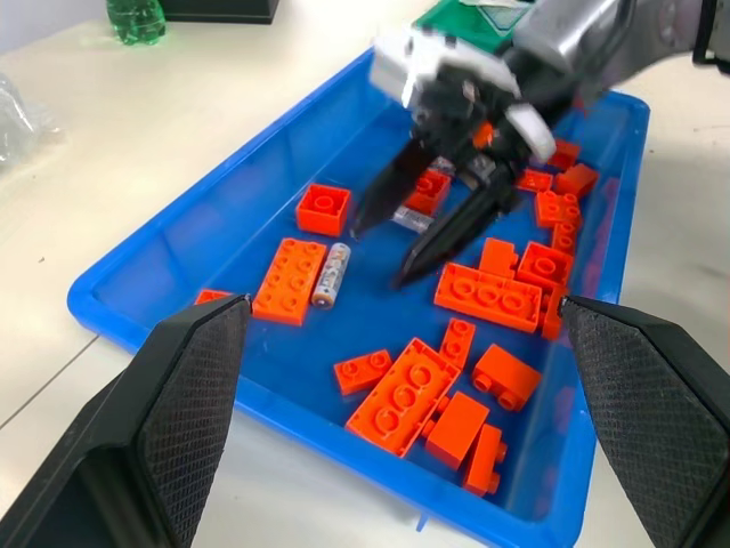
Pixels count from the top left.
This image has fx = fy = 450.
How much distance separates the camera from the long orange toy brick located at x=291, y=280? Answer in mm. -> 264
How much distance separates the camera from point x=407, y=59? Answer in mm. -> 188
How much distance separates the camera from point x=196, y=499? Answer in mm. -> 70
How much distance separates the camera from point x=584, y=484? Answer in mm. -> 153
